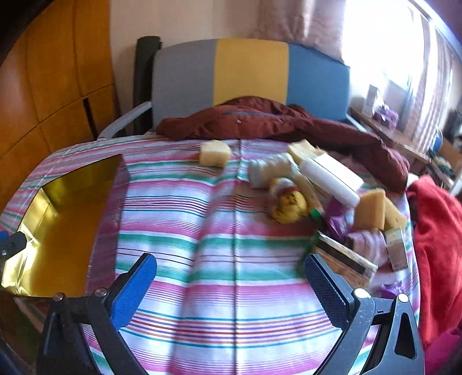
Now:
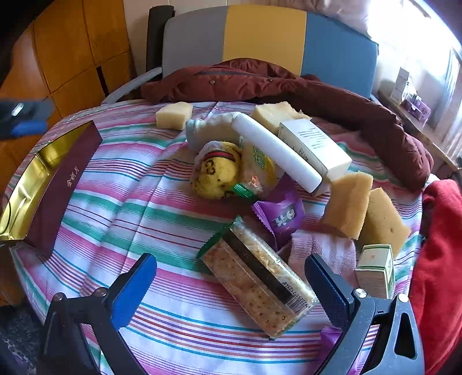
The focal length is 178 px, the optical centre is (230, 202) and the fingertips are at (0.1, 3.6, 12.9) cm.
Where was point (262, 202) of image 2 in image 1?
[333, 219]
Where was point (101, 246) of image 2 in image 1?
[197, 284]
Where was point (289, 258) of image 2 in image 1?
[354, 248]
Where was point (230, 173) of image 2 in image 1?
[303, 201]
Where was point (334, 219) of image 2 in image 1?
[368, 221]
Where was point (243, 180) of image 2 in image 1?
[313, 205]
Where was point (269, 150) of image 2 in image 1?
[330, 184]
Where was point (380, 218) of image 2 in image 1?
[389, 214]
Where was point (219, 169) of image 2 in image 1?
[298, 200]
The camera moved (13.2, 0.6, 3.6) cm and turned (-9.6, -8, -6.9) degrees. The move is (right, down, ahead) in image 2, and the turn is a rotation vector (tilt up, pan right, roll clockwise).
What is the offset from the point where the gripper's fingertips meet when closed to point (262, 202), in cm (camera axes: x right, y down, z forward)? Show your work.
In image 1: (333, 219)
Lens distortion: too large to triangulate
Depth by eye ≈ 15.0 cm
Right of the camera = (x - centre x) × depth / focal length = (262 - 230) × 15.0 / 178 = 2.7 cm
Down from the camera = (y - centre y) × depth / focal length = (202 - 202) × 15.0 / 178 = 0.0 cm
Offset = (right, down, depth) - fingertips = (2.7, 0.0, 15.0) - (0.1, 3.6, 12.9) = (2.6, -3.6, 2.1) cm
Between the fingers? no
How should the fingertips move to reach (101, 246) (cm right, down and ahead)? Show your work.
In image 1: (197, 284)
Lens distortion: too large to triangulate
Depth by eye ≈ 16.6 cm
Right of the camera ≈ -15.3 cm
Down from the camera ≈ 5.2 cm
Offset = (right, down, depth) - fingertips = (-15.3, 5.2, 16.6) - (0.1, 3.6, 12.9) = (-15.4, 1.6, 3.7) cm
Between the fingers? no
